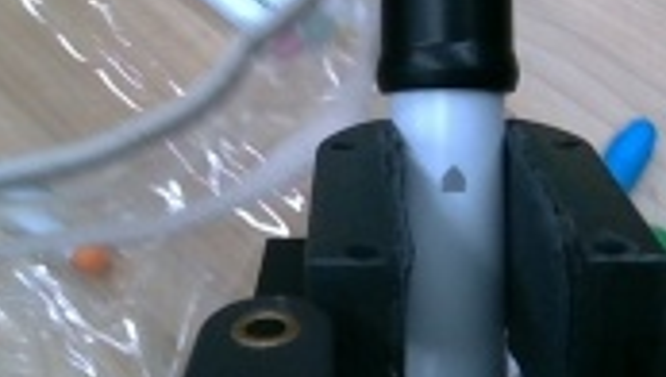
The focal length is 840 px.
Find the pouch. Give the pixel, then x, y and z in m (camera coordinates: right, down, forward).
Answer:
[40,55], at (-0.132, -0.061, 0.382)

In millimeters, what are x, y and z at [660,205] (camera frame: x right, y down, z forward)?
(126, 6, 315)

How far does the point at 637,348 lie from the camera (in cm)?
7.7

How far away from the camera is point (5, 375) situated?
331mm

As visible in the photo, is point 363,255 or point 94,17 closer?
point 363,255

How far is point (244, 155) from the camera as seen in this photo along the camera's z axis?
0.349 metres

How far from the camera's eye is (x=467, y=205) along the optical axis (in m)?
0.108

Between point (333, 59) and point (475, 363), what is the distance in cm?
26.4

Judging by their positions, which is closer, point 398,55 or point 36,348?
point 398,55

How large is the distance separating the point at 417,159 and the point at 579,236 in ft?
0.118

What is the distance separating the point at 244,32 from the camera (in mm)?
361

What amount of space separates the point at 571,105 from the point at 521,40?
1.44 inches

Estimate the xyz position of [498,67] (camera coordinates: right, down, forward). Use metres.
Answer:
(0.023, -0.016, 0.111)

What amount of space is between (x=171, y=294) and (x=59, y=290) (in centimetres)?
4.6

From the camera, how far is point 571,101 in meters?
0.336

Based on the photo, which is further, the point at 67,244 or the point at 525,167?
the point at 67,244

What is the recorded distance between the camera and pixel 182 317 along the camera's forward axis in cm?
32.9

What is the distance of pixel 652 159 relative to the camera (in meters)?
0.322
